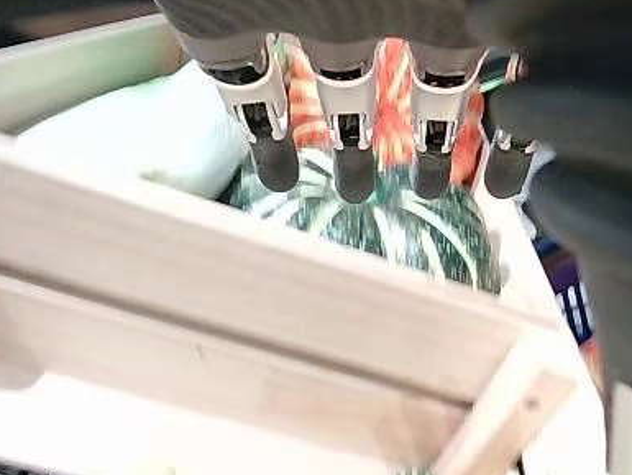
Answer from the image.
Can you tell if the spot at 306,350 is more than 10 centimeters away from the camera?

yes

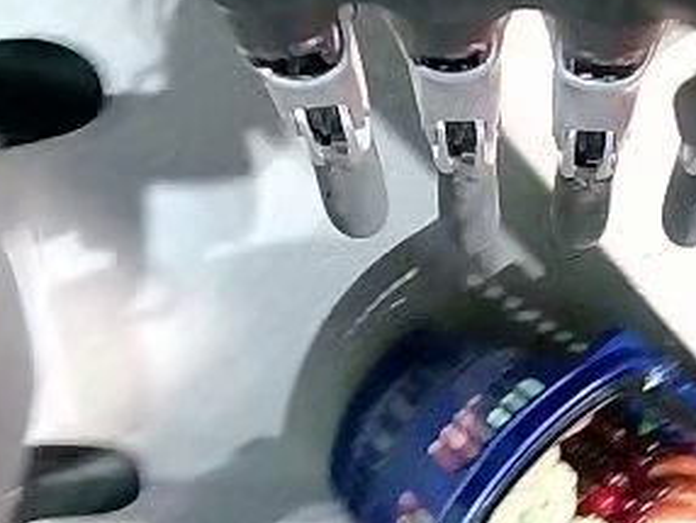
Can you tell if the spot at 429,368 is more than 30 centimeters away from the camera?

yes

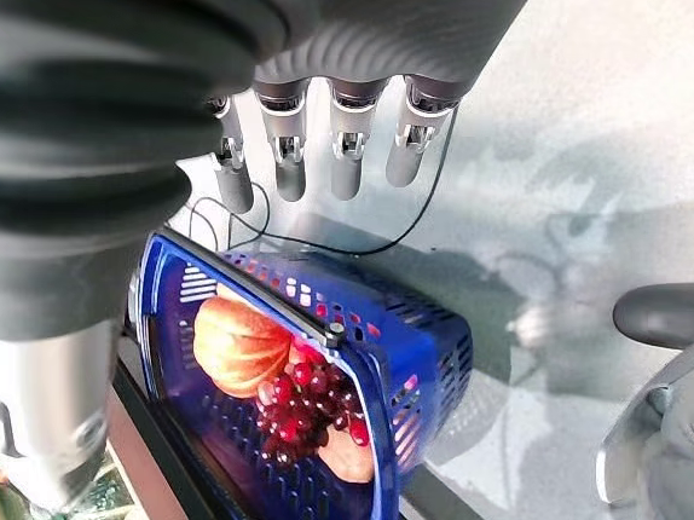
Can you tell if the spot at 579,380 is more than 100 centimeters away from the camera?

no

